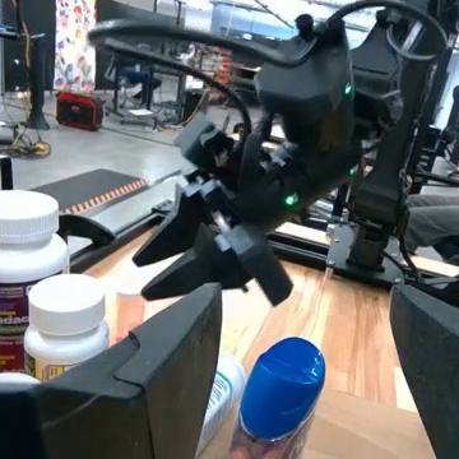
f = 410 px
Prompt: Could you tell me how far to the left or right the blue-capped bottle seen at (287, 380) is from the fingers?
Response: 0.005m to the left.

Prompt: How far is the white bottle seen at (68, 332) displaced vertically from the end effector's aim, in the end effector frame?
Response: 0.083m down.

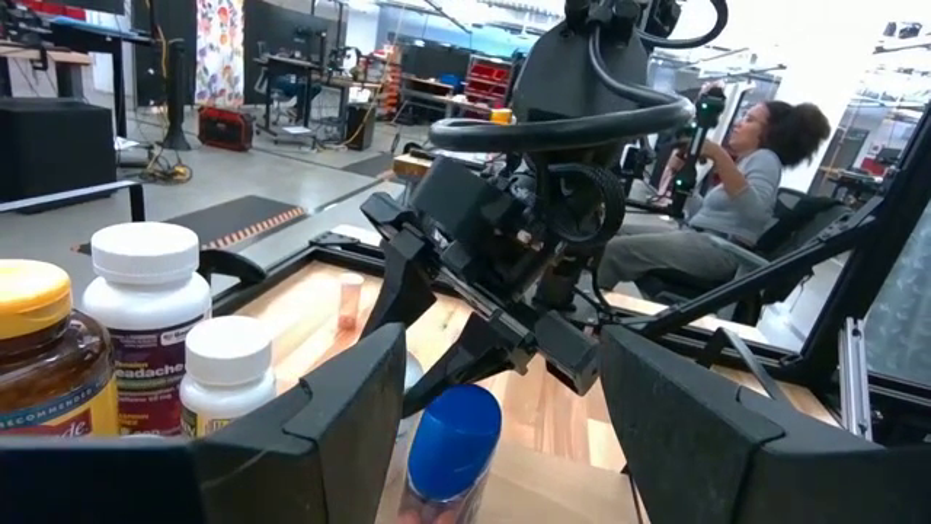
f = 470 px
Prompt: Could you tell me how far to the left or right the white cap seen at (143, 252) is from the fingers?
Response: 0.184m to the left.

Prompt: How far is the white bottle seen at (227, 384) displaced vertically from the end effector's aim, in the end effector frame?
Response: 0.088m down.

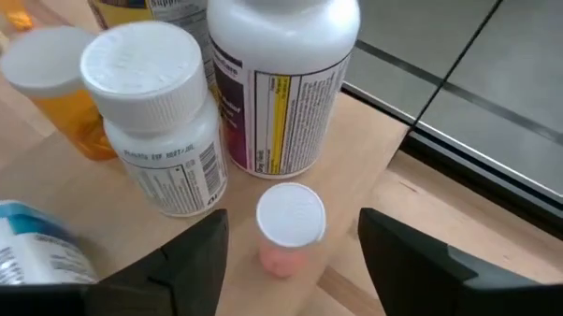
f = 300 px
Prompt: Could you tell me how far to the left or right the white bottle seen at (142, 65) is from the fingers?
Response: 0.056m to the left.

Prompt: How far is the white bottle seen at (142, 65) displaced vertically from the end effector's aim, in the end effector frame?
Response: 0.052m up.

